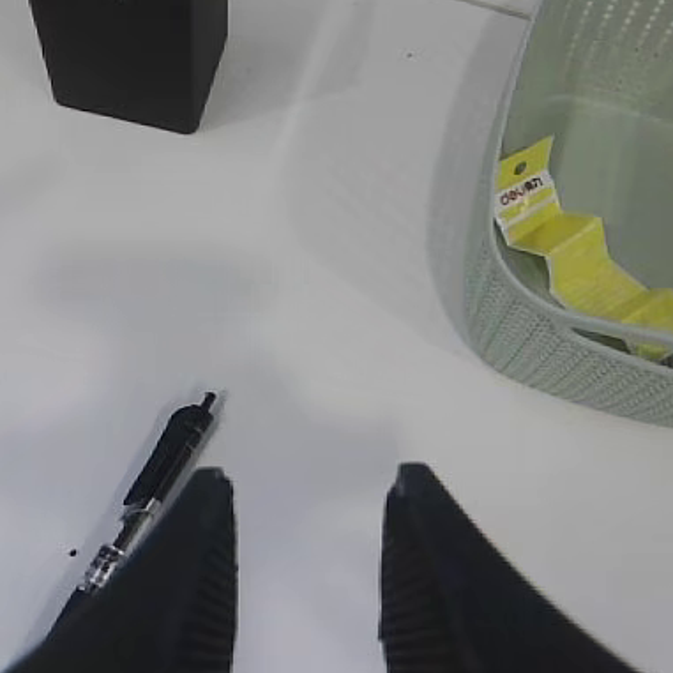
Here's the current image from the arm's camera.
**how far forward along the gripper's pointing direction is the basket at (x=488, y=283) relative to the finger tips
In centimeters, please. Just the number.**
21.2

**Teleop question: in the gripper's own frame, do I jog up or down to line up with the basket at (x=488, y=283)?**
down

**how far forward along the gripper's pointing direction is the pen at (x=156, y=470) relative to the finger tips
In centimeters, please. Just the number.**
19.7

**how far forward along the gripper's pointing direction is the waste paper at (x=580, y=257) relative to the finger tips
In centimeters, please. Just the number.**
28.4

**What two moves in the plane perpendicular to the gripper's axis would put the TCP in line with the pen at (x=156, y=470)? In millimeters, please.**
57 to the left, 132 down

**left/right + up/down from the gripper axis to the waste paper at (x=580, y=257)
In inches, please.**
5.4 to the right, 2.9 down

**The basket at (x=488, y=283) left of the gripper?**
no

